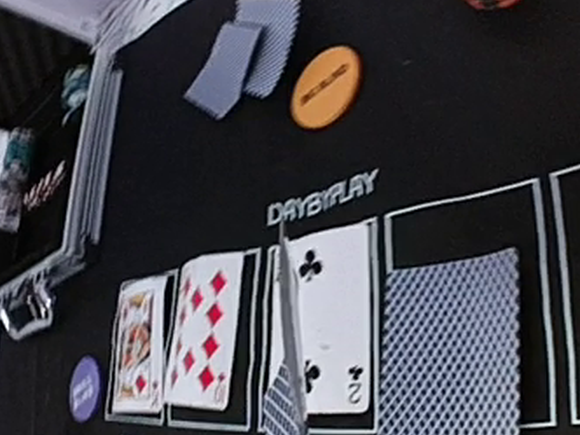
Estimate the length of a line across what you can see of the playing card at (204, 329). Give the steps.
Physical size ≈ 8.7 cm
Opposite edges: (194, 408), (214, 253)
Size in the image = √((214 - 194)² + (408 - 253)²) = 156 px
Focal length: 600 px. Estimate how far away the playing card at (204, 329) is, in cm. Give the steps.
Distance = focal length × physical size / size in the image = 600 × 8.7 / 156 = 33.5 cm
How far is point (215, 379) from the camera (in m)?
0.299
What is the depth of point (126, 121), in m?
0.491
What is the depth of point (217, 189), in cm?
36.2
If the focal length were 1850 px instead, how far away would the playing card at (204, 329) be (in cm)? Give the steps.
Distance = focal length × physical size / size in the image = 1850 × 8.7 / 156 = 103.2 cm
